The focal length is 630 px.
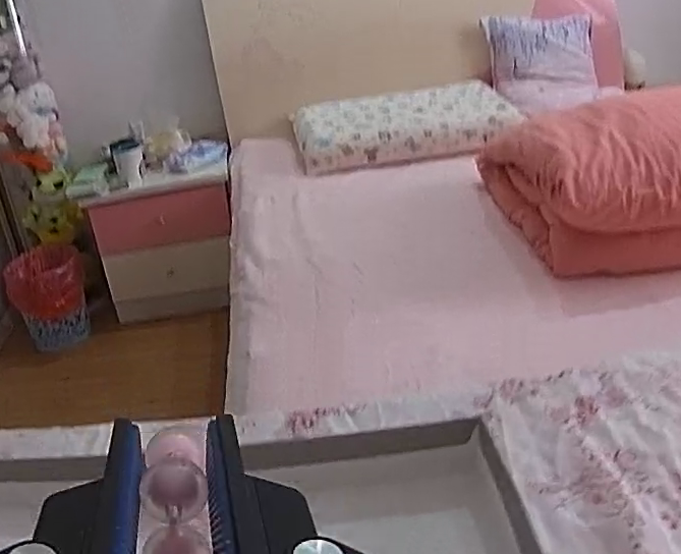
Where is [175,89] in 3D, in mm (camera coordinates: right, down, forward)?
(-541, -644, 2024)

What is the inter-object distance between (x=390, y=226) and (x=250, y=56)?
0.93m

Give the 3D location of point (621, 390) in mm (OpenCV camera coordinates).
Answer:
(169, 64, 341)

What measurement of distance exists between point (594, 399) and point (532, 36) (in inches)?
73.67

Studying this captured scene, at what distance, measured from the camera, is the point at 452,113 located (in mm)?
1752

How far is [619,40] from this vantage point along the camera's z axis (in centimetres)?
203.7

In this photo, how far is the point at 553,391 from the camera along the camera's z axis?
0.35 metres

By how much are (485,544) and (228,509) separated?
202mm

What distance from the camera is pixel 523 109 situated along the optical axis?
1.79 m

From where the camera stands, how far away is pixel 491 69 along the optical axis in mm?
2020

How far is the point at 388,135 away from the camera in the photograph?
1.67 meters

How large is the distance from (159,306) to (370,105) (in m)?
0.92

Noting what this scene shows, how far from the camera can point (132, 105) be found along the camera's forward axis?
2.02 m

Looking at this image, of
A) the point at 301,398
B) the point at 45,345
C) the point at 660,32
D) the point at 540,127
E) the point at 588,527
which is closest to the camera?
the point at 588,527

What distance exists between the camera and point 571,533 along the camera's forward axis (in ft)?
0.84

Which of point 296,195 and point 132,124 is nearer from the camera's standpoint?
point 296,195

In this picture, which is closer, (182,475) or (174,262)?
(182,475)

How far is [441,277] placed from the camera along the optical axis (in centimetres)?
113.8

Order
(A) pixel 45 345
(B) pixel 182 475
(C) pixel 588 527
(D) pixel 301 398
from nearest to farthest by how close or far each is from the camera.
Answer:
(B) pixel 182 475 < (C) pixel 588 527 < (D) pixel 301 398 < (A) pixel 45 345

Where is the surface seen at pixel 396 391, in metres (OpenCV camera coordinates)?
(0.081, 0.156, 0.865)

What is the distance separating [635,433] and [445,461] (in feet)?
0.37

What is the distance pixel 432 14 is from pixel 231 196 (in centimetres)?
91.7

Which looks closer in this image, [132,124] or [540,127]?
[540,127]
